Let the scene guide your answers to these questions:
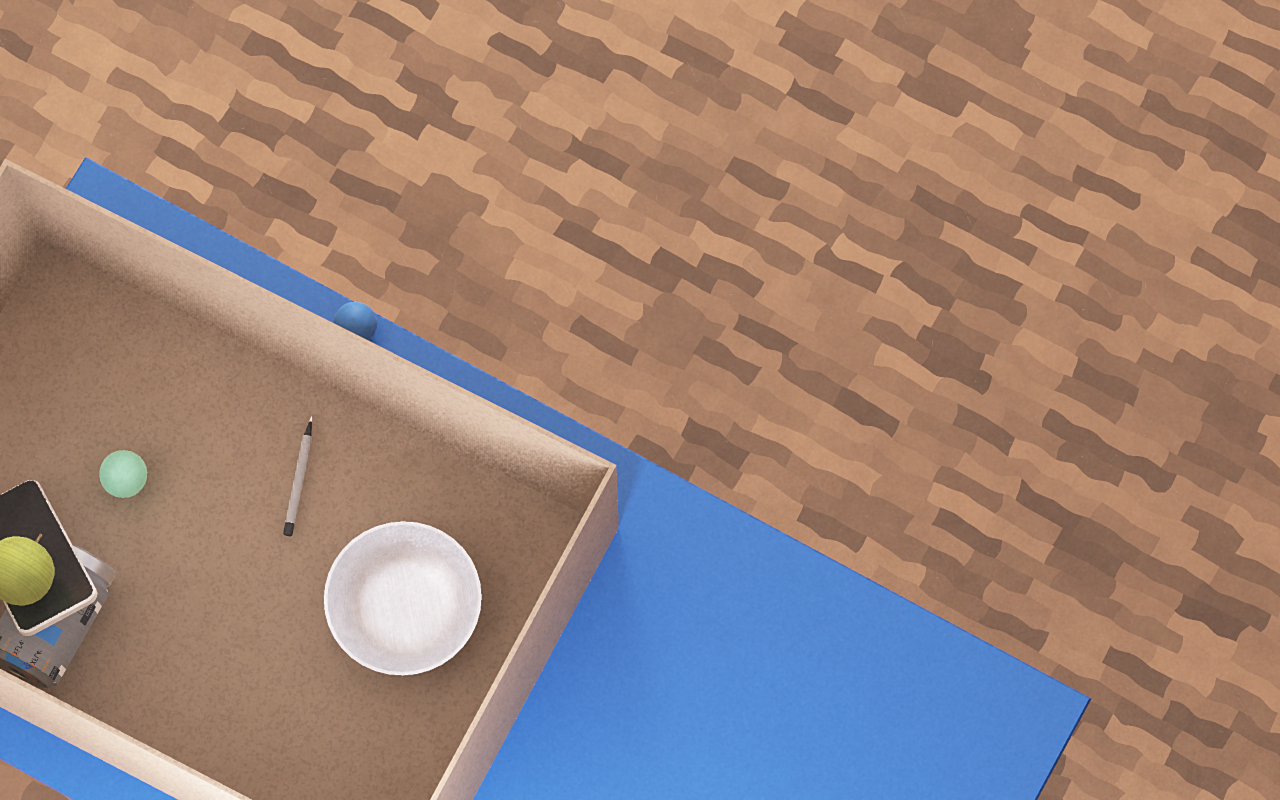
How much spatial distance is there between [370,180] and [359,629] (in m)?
1.130

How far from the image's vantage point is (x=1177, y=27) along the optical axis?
484.7cm

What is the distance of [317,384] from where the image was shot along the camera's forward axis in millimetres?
3840

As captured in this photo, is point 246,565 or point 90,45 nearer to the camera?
point 246,565

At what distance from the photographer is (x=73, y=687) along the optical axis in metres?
3.765

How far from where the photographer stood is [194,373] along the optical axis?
384.3 centimetres

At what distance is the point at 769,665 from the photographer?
12.371 ft

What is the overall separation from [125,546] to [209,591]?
8.7cm

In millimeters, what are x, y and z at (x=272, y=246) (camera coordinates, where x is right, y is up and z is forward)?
(-417, 174, 4780)

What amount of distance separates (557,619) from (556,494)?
5.32 inches

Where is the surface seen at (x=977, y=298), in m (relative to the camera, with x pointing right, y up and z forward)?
(0.381, 0.115, 4.760)

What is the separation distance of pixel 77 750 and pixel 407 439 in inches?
16.01

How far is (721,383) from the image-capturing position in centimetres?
473.4

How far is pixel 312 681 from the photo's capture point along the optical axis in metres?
3.765

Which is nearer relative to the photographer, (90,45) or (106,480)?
(106,480)

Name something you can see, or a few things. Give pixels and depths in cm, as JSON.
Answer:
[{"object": "bowl", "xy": [402, 598], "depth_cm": 378.1}, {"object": "phone", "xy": [69, 571], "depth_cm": 370.0}]

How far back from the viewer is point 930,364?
473.9 cm

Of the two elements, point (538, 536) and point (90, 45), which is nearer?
point (538, 536)
